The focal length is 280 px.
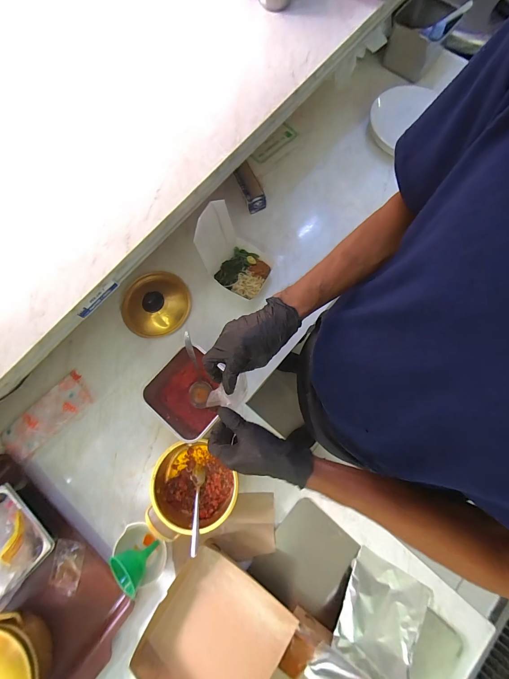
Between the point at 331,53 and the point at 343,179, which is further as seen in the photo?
the point at 343,179

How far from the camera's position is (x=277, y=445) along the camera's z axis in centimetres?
36.4

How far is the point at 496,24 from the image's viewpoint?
0.87 m

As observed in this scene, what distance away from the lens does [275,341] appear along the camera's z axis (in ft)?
1.29

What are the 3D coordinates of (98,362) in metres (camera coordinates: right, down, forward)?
(-0.392, 0.058, 0.703)

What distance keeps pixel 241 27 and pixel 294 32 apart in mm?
125

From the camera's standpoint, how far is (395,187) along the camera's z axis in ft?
2.53

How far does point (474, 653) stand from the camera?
53.2 centimetres

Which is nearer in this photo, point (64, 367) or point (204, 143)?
point (204, 143)

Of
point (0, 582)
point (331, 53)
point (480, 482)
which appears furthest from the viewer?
point (331, 53)

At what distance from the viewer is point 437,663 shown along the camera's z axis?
52.6 cm

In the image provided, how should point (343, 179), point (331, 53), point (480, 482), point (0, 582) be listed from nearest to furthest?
1. point (480, 482)
2. point (0, 582)
3. point (331, 53)
4. point (343, 179)

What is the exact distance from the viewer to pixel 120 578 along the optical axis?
1.791 ft

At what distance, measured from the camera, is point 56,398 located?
2.208 feet

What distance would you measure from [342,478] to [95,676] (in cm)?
66.0

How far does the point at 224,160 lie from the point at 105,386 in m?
0.58

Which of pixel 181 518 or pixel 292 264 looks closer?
pixel 181 518

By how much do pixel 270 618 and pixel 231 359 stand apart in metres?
0.55

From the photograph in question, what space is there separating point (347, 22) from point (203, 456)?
3.458ft

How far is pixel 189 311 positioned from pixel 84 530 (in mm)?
550

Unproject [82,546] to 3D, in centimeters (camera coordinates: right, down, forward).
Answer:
(-37.5, 45.3, 61.1)

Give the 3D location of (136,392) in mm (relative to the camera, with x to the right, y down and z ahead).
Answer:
(-291, 130, 687)

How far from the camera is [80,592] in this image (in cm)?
58.9
